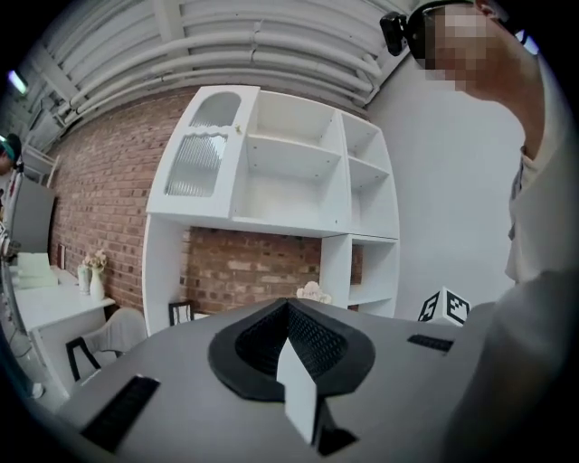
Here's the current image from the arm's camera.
Which one is more in the foreground, pixel x=299, y=182 or pixel x=244, y=185?
=> pixel x=244, y=185
How far from the camera would you say pixel x=186, y=226 is?
=> 63.1 cm
Which is closer to where the photo was taken from, pixel x=161, y=209 or pixel x=186, y=298?
=> pixel x=161, y=209
Does pixel x=314, y=254 lie beyond 50 cm of the camera? True or false?
=> true
Would you say pixel x=248, y=231 lies more than 170 cm from where the camera is? True or false?
=> false
I want to know how far pixel x=299, y=182 is from pixel x=186, y=226.
=> 65.5 cm
Distance of pixel x=244, y=185 relative to pixel x=314, y=254?
=> 51.2 cm
